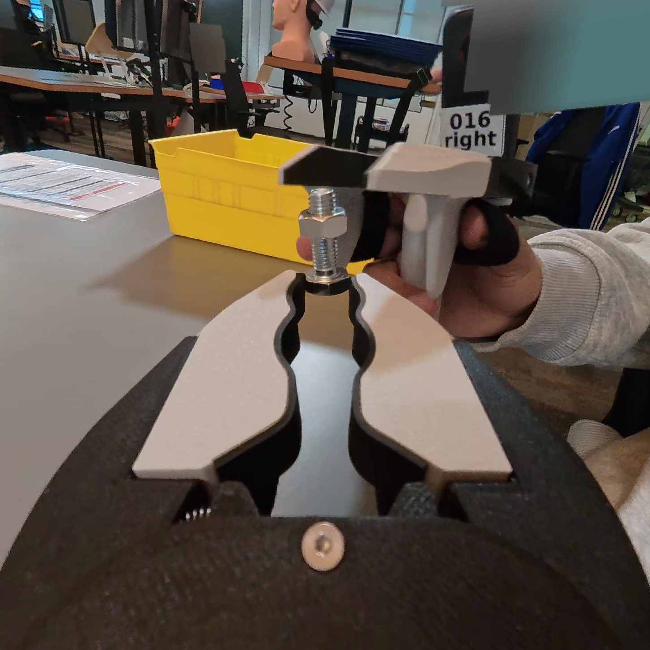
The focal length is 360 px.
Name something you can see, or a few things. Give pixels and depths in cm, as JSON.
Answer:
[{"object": "yellow bin", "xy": [225, 197], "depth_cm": 37.7}, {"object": "steel bolt", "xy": [322, 250], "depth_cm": 12.8}, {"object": "grey table", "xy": [16, 336], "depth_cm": 25.2}, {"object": "laminated sheet", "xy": [30, 180], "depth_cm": 51.6}]

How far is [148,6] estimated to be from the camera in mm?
864

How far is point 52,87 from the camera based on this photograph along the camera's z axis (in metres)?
1.65

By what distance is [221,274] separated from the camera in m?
0.37

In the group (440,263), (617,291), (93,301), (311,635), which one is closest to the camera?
(311,635)

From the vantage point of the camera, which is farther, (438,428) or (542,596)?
(438,428)

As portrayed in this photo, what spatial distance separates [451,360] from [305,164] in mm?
84

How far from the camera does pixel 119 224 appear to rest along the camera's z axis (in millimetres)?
435

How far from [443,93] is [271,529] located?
246mm

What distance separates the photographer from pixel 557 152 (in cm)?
190.5

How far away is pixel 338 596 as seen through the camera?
4.8 centimetres

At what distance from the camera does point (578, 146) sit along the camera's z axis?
1.93m

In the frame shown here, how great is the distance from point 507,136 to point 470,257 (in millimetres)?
91

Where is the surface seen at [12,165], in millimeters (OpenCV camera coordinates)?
(-496, -257, 562)

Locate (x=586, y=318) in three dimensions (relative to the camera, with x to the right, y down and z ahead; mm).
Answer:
(198, -7, 270)

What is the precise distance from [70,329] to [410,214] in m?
0.25

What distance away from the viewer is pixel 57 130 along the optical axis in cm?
376.6

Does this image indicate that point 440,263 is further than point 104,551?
Yes
